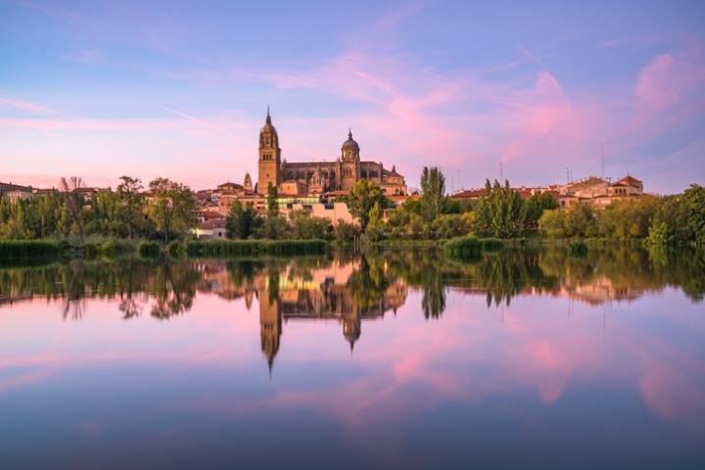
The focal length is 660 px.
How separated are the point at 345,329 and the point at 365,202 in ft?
195

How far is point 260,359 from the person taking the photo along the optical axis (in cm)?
879

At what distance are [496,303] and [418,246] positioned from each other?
46.6 metres

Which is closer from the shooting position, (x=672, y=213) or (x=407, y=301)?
(x=407, y=301)

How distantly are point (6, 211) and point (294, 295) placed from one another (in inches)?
1921

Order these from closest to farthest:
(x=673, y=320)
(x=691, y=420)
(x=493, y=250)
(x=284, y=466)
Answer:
(x=284, y=466) < (x=691, y=420) < (x=673, y=320) < (x=493, y=250)

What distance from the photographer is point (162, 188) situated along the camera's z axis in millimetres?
55375

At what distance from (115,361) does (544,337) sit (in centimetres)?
624

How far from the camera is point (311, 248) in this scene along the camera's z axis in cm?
4972

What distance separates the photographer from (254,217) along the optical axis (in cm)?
5928

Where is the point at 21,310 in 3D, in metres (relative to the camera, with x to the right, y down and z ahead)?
(-6.97, 1.59, 13.96)

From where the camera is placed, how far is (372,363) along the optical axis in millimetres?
8453

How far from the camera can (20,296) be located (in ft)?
55.5

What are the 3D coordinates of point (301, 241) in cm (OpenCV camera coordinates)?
(-386, 48, 4984)

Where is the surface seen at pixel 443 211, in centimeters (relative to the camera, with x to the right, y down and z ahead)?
(963, -255, 7062)

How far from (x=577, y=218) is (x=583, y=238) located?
185cm

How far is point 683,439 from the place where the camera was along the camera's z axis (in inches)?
215

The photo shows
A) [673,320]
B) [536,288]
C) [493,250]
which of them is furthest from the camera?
[493,250]

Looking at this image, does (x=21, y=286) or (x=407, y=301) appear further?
(x=21, y=286)

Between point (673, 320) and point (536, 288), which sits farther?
point (536, 288)

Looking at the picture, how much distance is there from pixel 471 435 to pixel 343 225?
59.9 m

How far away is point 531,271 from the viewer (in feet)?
80.3

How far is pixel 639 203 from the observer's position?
57.4m
